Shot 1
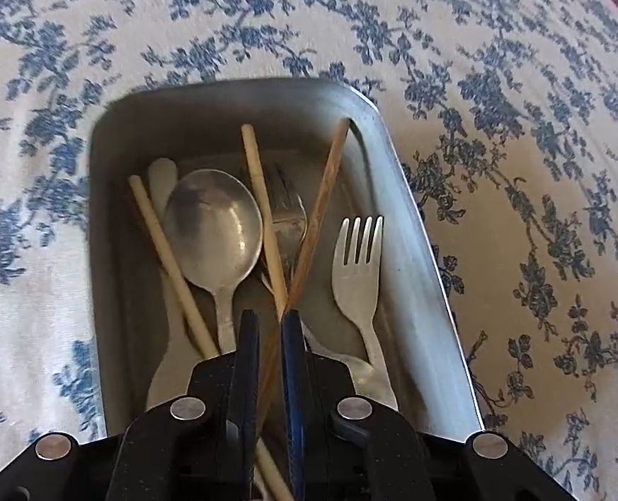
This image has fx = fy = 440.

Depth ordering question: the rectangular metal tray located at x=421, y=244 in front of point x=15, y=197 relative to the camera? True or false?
True.
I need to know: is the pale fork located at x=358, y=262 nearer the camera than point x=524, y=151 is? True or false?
True.
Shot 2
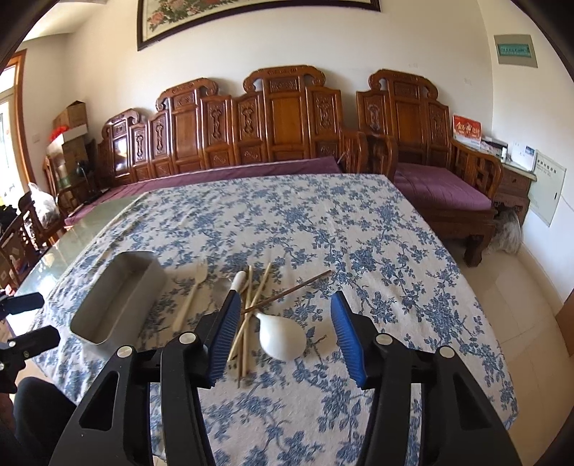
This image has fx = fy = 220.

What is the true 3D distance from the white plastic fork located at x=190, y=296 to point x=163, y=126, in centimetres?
154.6 centimeters.
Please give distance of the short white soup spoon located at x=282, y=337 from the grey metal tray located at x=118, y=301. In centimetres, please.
32.4 centimeters.
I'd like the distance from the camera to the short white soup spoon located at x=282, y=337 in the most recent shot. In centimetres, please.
24.1 centimeters.
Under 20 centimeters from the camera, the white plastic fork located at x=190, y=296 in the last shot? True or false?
False.
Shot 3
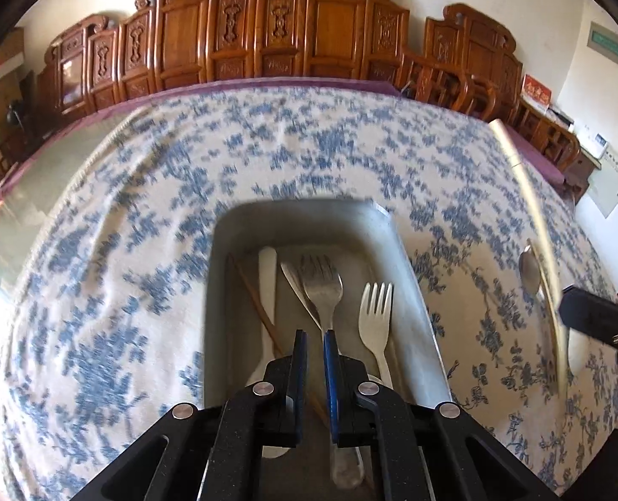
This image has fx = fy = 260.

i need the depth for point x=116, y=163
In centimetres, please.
31.3 centimeters.
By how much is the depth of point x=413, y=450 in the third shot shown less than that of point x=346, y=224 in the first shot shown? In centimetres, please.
13.9 centimeters.
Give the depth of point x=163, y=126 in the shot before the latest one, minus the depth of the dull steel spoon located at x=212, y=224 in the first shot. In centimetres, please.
111.0 centimeters.
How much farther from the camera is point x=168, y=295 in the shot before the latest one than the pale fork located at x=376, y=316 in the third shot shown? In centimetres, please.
16.3 centimeters.
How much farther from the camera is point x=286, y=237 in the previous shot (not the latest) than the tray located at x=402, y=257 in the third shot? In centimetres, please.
29.2 centimeters.
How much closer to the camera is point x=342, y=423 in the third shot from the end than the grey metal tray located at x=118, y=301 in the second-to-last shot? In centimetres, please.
24.2 centimeters.
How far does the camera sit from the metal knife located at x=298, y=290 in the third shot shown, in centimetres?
19.4 centimeters.
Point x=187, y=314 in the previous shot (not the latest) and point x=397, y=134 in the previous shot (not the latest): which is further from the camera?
Point x=397, y=134 in the previous shot (not the latest).
